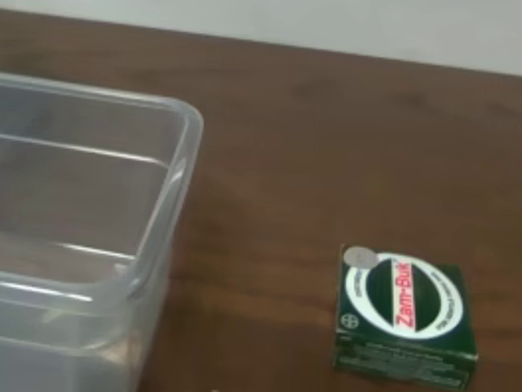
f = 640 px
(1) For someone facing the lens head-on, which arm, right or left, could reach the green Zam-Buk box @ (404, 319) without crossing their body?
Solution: left
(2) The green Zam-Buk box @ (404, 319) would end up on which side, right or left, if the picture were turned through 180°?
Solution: left
